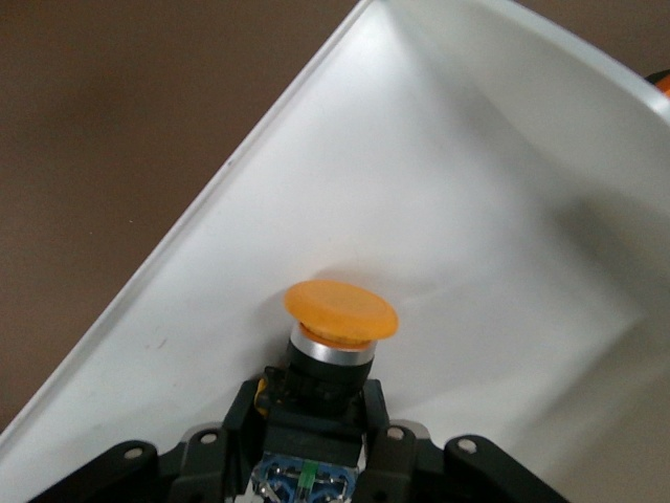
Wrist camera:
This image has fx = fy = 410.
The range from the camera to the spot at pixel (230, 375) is 14.9 cm.
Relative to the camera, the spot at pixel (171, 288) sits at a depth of 13.6 cm.
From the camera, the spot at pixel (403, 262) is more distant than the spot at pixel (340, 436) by 2.3 cm.
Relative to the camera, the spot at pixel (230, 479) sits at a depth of 11.0 cm.
